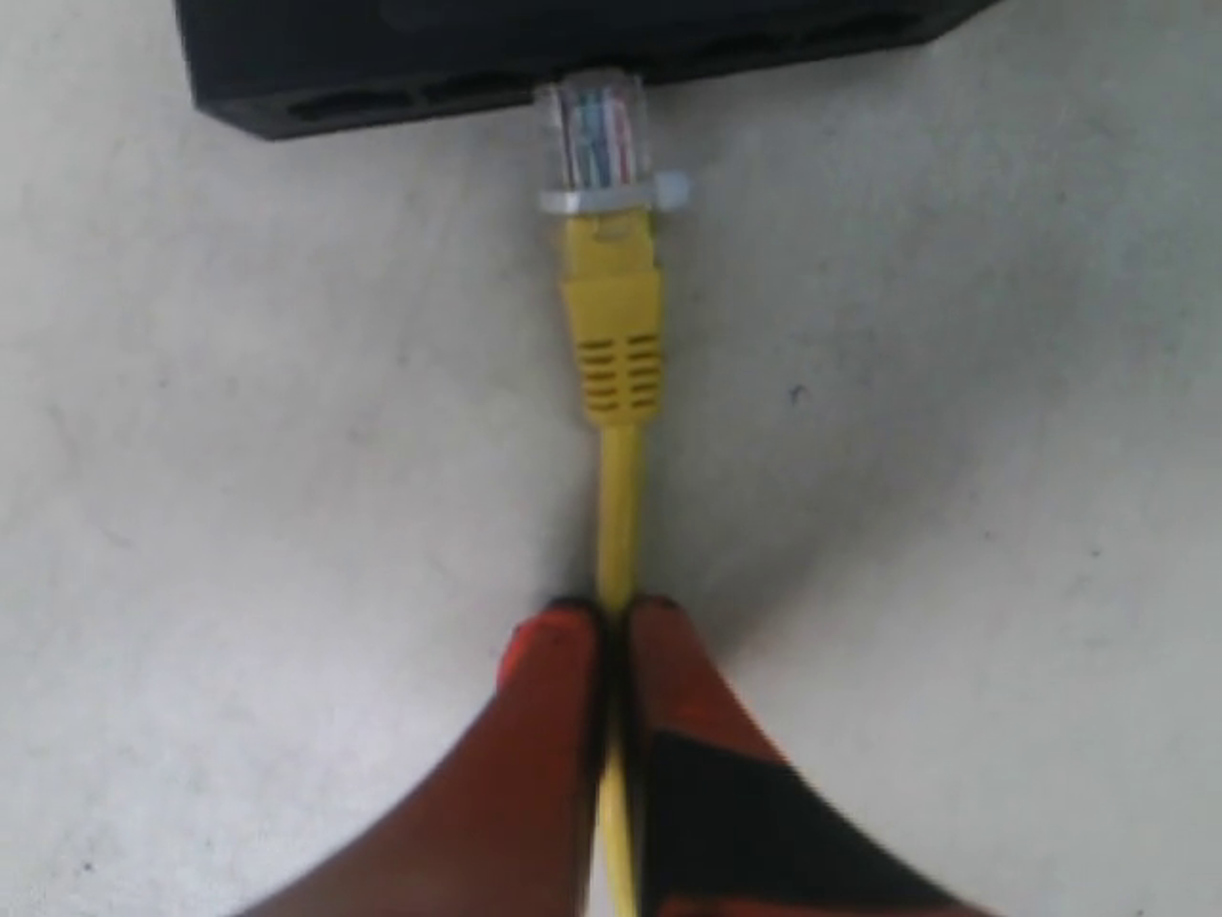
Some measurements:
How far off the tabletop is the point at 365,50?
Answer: Approx. 2.4 centimeters.
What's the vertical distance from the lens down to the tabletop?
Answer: Approx. 11.9 centimeters.
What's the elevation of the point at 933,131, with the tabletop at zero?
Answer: Approx. 0.0 centimeters.
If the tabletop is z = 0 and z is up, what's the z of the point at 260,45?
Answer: Approx. 2.4 centimeters.
